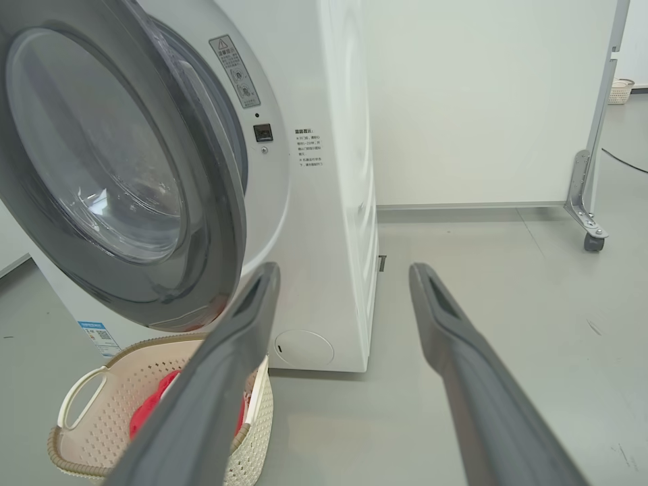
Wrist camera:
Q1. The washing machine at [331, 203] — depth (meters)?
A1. It's roughly 0.417 m from the lens.

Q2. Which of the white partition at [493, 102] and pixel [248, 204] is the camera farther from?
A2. I think the white partition at [493, 102].

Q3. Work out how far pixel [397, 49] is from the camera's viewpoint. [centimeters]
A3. Somewhere near 81.1 cm.

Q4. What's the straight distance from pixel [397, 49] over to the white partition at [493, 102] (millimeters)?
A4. They're about 281 mm apart.

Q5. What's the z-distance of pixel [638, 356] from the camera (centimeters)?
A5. 56.8 cm.

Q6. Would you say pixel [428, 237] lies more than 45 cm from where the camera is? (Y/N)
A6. Y.

